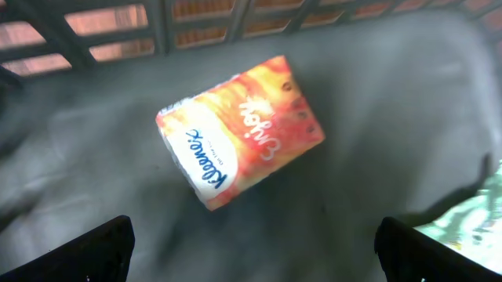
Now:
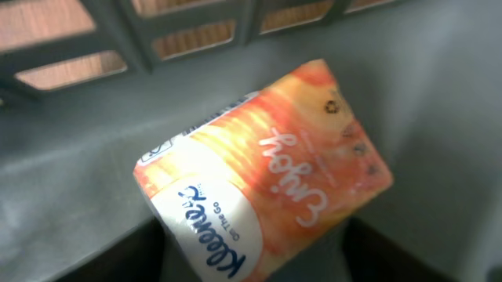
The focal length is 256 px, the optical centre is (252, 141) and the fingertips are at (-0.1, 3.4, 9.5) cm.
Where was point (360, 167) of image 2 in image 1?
[302, 126]
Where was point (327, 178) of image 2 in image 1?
[281, 132]
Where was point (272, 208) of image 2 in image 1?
[245, 147]
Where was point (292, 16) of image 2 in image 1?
[265, 26]
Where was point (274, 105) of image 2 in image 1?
[250, 83]
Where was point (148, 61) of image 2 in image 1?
[168, 47]
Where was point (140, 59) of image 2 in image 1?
[164, 45]
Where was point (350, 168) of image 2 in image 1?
[296, 126]
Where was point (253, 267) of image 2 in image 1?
[231, 182]
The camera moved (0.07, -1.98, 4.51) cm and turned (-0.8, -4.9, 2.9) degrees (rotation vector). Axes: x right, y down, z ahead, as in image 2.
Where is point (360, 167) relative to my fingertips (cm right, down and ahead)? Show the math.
Match in image 1: (302, 126)
Lens distortion: small
With the camera's turn undone = (302, 126) rotated by (0.8, 4.9, -2.9) degrees = (324, 119)
Parallax in y = 119 - 167 = -48 px
Pixels from centre = 119 - 141 = -22 px
Depth = (focal length · move down - pixels from centre · move ahead) / parallax = (256 · (-1.98) - (-22) · 4.51) / (-48) = (-506.88 - (-99.22)) / (-48) = -407.66 / (-48) = 8.5 cm
Right of the camera = (x - centre x) · depth / focal length = (360 - 252) · 8.5 / 256 = 3.6 cm
Down from the camera = (y - centre y) · depth / focal length = (167 - 141) · 8.5 / 256 = 0.9 cm
From the fingertips = (right, down, depth) - fingertips = (3.6, 0.9, 8.5) - (-0.1, 3.4, 9.5) = (3.7, -2.5, -1.0) cm
Between the fingers? no
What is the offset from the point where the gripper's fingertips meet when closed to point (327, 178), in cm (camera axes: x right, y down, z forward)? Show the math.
Match in image 1: (281, 132)
Lens distortion: small
With the camera's turn undone = (281, 132) rotated by (0.8, 4.9, -2.9) degrees = (303, 126)
Parallax in y = 126 - 178 = -52 px
Pixels from centre = 126 - 141 = -15 px
Depth = (focal length · move down - pixels from centre · move ahead) / parallax = (256 · (-1.98) - (-15) · 4.51) / (-52) = (-506.88 - (-67.65)) / (-52) = -439.23 / (-52) = 8.4 cm
Right of the camera = (x - centre x) · depth / focal length = (327 - 252) · 8.4 / 256 = 2.5 cm
Down from the camera = (y - centre y) · depth / focal length = (178 - 141) · 8.4 / 256 = 1.2 cm
From the fingertips = (right, down, depth) - fingertips = (2.5, 1.2, 8.4) - (-0.1, 3.4, 9.5) = (2.6, -2.2, -1.1) cm
Between the fingers? no
